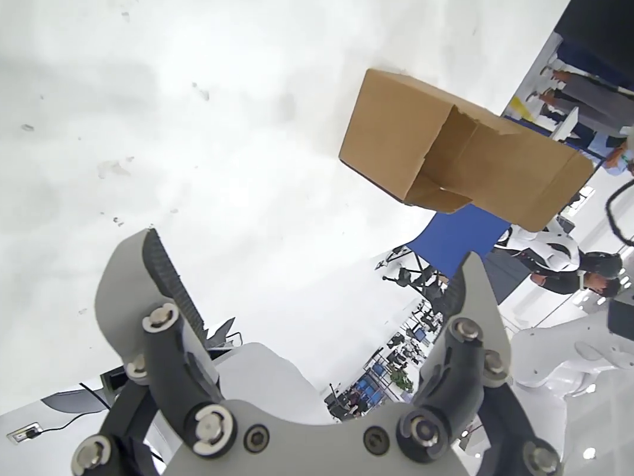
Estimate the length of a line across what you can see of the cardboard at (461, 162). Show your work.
True span: about 20.2 cm
Opposite edges: (352, 115), (562, 207)
Span in the image = sqrt((562 - 352)^2 + (207 - 115)^2) = 229 px
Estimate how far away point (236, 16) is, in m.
0.14
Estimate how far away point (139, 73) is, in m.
0.13
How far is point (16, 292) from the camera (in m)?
0.15
